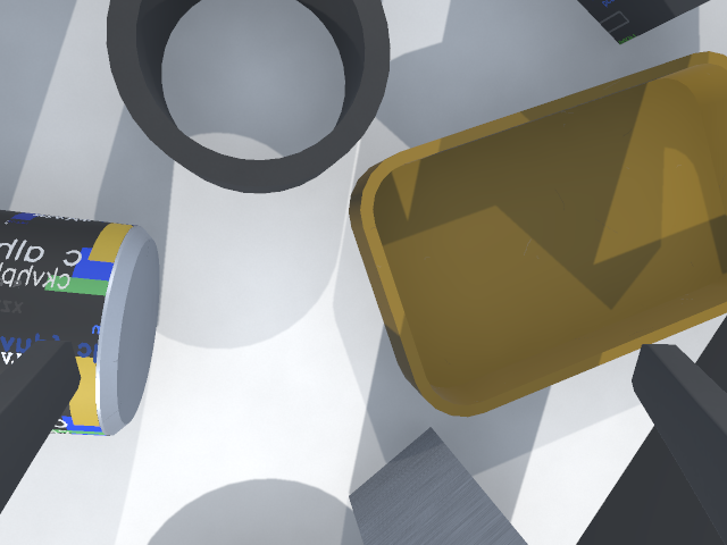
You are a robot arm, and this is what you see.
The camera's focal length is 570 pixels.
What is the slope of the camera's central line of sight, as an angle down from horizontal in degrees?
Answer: 79 deg
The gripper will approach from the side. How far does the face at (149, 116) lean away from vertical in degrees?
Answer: 90 deg
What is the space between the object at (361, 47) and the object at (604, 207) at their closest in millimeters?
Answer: 13 millimeters
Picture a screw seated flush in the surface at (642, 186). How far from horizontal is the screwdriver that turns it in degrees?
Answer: 90 deg
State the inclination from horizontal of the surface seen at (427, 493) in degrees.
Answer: 90 deg
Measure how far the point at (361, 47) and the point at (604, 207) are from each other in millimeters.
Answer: 140 millimeters
